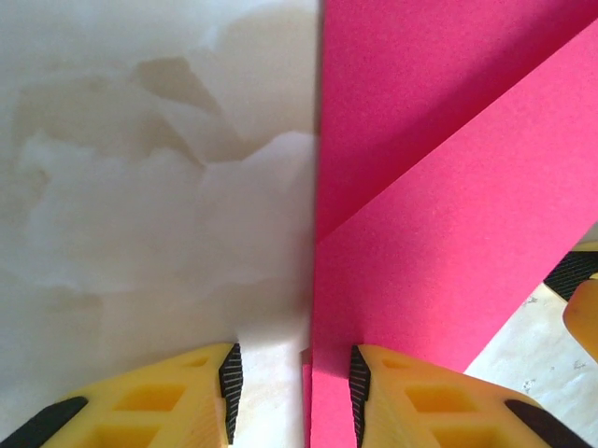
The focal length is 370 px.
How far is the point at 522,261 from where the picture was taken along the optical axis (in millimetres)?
126

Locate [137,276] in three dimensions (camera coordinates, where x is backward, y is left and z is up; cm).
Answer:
(-7.6, 3.2, -1.0)

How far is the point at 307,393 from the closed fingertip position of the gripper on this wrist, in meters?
0.021

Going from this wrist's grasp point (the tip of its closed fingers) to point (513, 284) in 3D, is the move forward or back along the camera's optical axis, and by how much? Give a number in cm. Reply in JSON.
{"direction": "forward", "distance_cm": 3.5}

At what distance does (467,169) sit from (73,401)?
107 millimetres

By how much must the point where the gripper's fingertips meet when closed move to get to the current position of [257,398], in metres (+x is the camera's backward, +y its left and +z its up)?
(-0.008, 0.011, -0.013)

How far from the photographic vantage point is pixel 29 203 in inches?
2.50

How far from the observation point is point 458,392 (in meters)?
0.069

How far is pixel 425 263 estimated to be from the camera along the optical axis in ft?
0.359

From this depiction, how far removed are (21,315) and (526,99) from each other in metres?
0.132

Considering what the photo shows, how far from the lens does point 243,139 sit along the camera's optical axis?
0.074m

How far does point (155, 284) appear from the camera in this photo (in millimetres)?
78

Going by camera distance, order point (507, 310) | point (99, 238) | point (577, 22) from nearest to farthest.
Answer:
point (99, 238)
point (577, 22)
point (507, 310)

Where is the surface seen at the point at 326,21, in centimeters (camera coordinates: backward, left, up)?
(-7.1, -0.7, 4.0)

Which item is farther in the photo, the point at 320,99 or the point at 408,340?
the point at 408,340

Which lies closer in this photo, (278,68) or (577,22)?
(278,68)

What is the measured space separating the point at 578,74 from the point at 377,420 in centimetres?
10.9

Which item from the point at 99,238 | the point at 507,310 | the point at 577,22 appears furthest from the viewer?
the point at 507,310

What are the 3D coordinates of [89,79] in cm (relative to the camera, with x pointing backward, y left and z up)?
(-6.1, 3.4, 2.5)

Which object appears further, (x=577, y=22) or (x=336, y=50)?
(x=577, y=22)

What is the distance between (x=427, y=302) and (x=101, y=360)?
91 millimetres

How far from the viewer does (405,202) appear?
0.098m

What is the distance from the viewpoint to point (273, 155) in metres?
0.078

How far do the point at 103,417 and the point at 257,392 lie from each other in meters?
0.049

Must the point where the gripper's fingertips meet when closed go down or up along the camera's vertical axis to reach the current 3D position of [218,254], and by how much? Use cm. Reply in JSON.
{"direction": "up", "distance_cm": 2.8}

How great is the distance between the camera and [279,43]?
70mm
